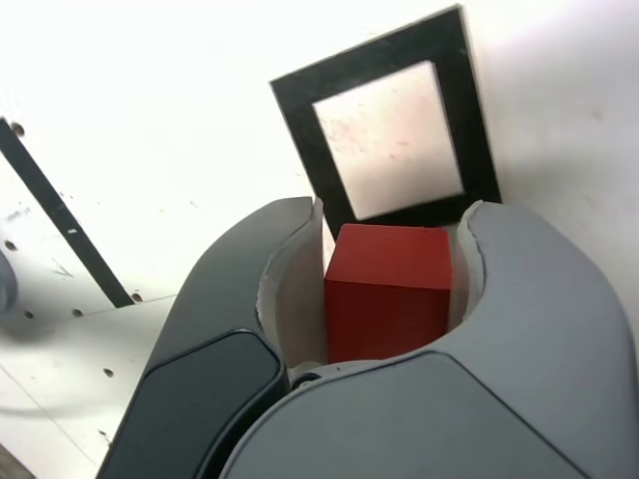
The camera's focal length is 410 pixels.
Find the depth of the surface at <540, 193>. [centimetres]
about 21.1 centimetres
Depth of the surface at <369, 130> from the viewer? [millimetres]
about 213 millimetres
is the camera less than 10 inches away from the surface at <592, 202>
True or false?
true
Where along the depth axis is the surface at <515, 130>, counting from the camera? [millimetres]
about 199 millimetres
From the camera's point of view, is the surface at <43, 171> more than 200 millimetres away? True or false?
true
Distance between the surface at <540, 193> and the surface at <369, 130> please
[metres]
about 0.096 metres
